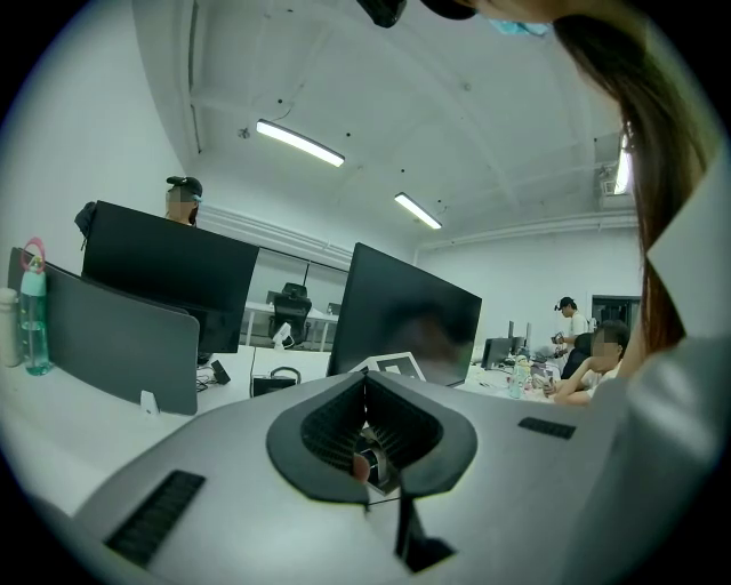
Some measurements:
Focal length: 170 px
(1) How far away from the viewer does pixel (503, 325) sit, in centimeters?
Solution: 251.9
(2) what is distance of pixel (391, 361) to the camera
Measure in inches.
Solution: 7.2
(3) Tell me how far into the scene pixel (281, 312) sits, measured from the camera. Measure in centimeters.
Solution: 221.0
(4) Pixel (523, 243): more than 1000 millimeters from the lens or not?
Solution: Yes.
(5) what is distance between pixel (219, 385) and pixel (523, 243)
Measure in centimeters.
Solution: 404.0
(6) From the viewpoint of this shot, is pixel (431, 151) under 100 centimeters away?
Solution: No.
